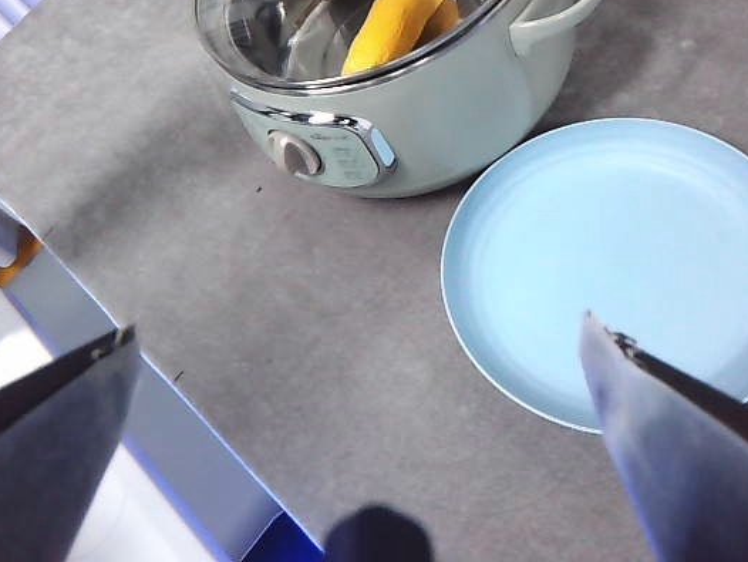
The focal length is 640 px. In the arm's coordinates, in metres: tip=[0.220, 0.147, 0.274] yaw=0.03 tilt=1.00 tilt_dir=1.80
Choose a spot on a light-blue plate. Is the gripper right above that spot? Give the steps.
Light-blue plate: pixel (626, 263)
Where the gripper would land: (505, 536)
Offset right in the picture ≈ 0.089 m
Offset up in the picture ≈ 0.143 m
Picture right, in the arm's axes = (cos(yaw), sin(yaw)) = (cos(0.03), sin(0.03)) = (1.000, 0.030)
Picture up, in the arm's axes = (-sin(yaw), cos(yaw)) = (-0.030, 1.000)
Move = offset right * picture right + offset up * picture up = 0.089 * (1.000, 0.030) + 0.143 * (-0.030, 1.000) = (0.085, 0.146) m
New position = tip + move = (0.220, 0.147) + (0.085, 0.146) = (0.305, 0.293) m
Distance to move = sqrt(0.085^2 + 0.146^2) = 0.169 m
Lined up (within 0.02 m)? 0.169 >= 0.02, so no
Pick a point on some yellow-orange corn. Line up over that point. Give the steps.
Yellow-orange corn: pixel (396, 10)
Where the gripper would land: (505, 536)
Offset right in the picture ≈ -0.030 m
Offset up in the picture ≈ 0.316 m
Picture right, in the arm's axes = (cos(yaw), sin(yaw)) = (cos(0.03), sin(0.03)) = (1.000, 0.030)
Picture up, in the arm's axes = (-sin(yaw), cos(yaw)) = (-0.030, 1.000)
Move = offset right * picture right + offset up * picture up = -0.030 * (1.000, 0.030) + 0.316 * (-0.030, 1.000) = (-0.039, 0.315) m
New position = tip + move = (0.220, 0.147) + (-0.039, 0.315) = (0.181, 0.462) m
Distance to move = sqrt((-0.039)^2 + 0.315^2) = 0.317 m
Lined up to begin with (within 0.02 m)? 0.317 >= 0.02, so no
